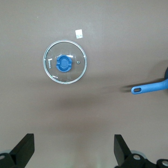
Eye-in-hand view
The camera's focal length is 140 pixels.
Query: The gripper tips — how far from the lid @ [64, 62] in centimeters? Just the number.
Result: 36.9
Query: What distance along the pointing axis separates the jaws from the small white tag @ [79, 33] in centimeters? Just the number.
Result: 36.8
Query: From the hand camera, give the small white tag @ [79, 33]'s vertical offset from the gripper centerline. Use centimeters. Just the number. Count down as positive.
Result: -22.6
